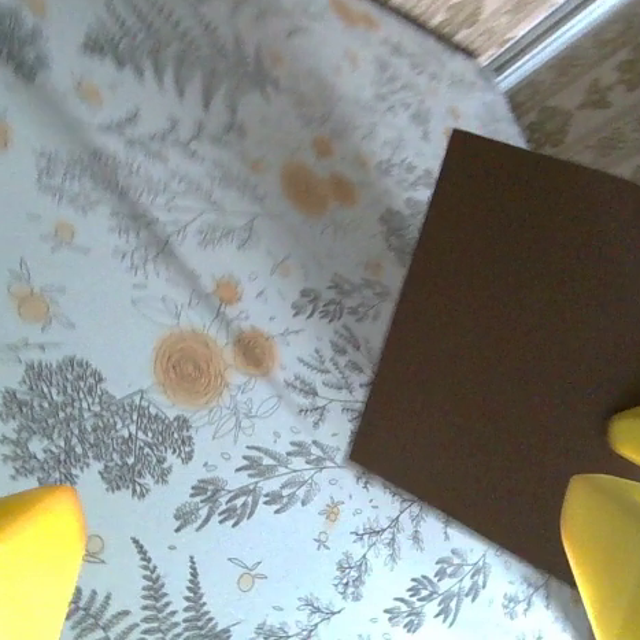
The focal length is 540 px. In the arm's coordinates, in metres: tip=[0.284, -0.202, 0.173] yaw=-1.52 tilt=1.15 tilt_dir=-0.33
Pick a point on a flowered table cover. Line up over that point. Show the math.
Flowered table cover: pixel (150, 193)
Where the gripper would land: (51, 578)
Error right in the picture ≈ 0.005 m
Error up in the picture ≈ 0.192 m
Picture right, in the arm's axes = (cos(yaw), sin(yaw)) = (cos(-1.52), sin(-1.52)) = (0.051, -0.999)
Picture up, in the arm's axes = (-sin(yaw), cos(yaw)) = (0.999, 0.051)
Move = error right * picture right + error up * picture up = 0.005 * (0.051, -0.999) + 0.192 * (0.999, 0.051) = (0.192, 0.005) m
Target = tip + move = (0.284, -0.202) + (0.192, 0.005) = (0.476, -0.197) m
Length of the move = sqrt(0.192^2 + 0.005^2) = 0.192 m
Already lined up (within 0.02 m)? 0.192 >= 0.02, so no
